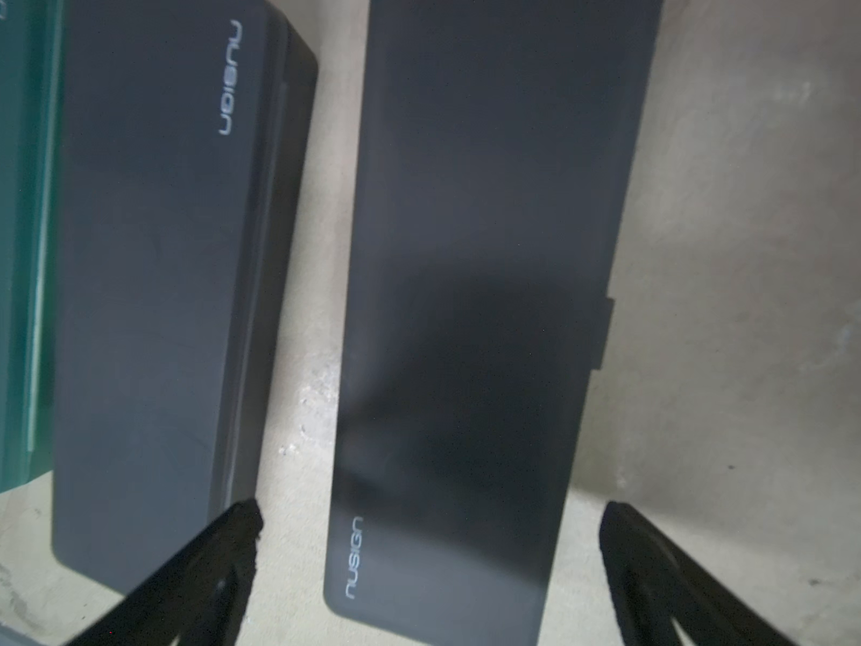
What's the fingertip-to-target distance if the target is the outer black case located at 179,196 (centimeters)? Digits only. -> 11.7
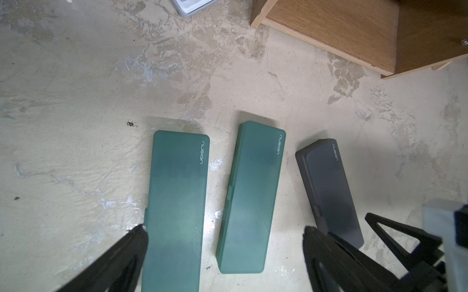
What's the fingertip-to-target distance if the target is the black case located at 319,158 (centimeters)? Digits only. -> 22.4
